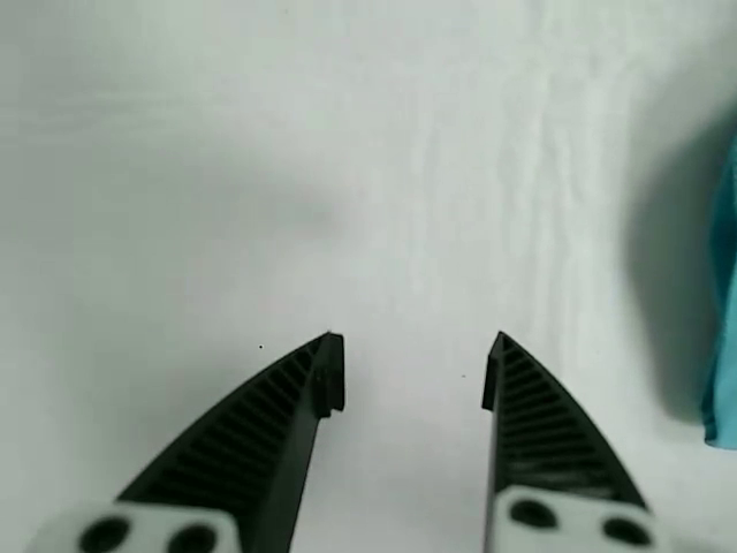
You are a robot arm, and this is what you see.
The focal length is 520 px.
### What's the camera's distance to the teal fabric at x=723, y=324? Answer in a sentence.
It's about 0.164 m away.

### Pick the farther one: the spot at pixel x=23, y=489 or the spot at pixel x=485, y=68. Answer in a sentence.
That would be the spot at pixel x=23, y=489.

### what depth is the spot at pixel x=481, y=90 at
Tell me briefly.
Roughly 0.167 m from the viewpoint.

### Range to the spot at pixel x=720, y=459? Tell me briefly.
0.186 m or so.

